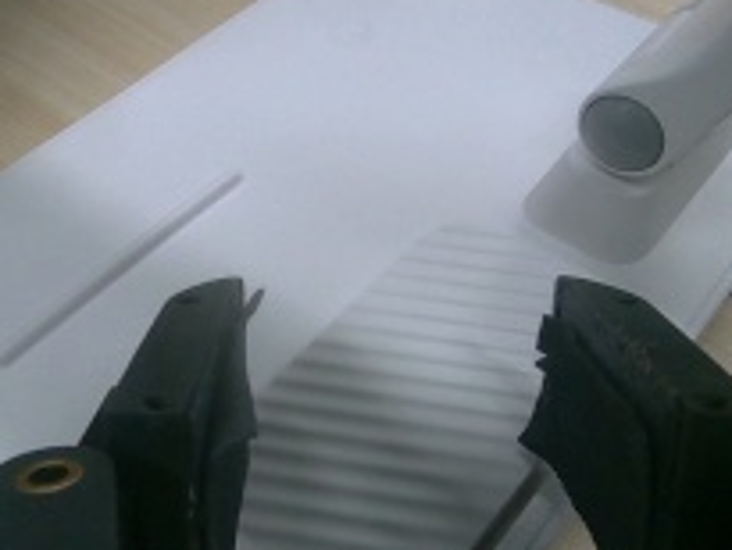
pixel x=105, y=205 distance from viewpoint: 14 cm
measured distance pixel x=712, y=183 to pixel x=19, y=91: 16 cm
pixel x=151, y=55 rearward offset from pixel x=162, y=483: 13 cm
pixel x=151, y=55–pixel x=162, y=483 distance: 15 cm
pixel x=712, y=183 camera depth: 14 cm
